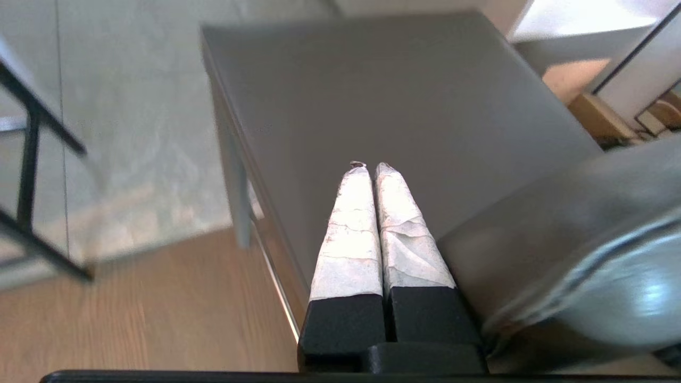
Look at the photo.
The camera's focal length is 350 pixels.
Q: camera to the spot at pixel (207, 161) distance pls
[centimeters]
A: about 97.2 cm
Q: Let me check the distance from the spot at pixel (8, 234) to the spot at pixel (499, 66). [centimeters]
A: about 79.9 cm
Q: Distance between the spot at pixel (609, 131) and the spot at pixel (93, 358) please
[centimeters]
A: about 142.3 cm
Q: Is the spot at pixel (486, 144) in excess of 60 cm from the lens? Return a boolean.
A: false
